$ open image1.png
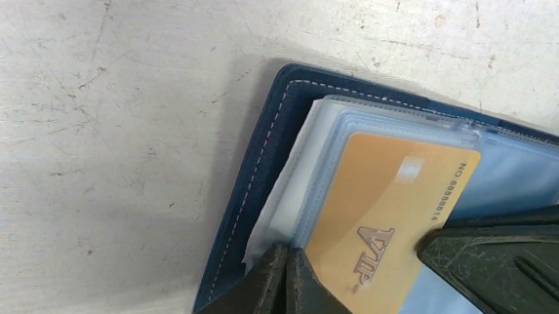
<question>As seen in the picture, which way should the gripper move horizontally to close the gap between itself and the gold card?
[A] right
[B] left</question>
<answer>[A] right</answer>
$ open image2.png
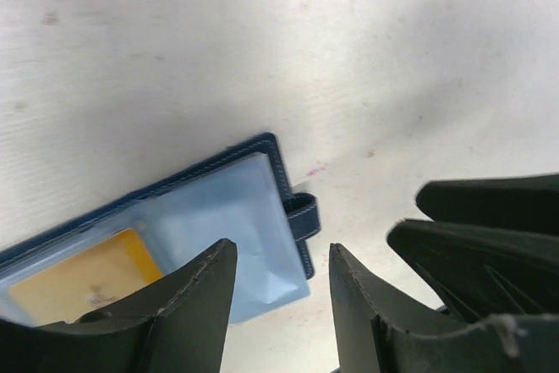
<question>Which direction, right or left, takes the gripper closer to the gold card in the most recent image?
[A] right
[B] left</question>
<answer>[B] left</answer>
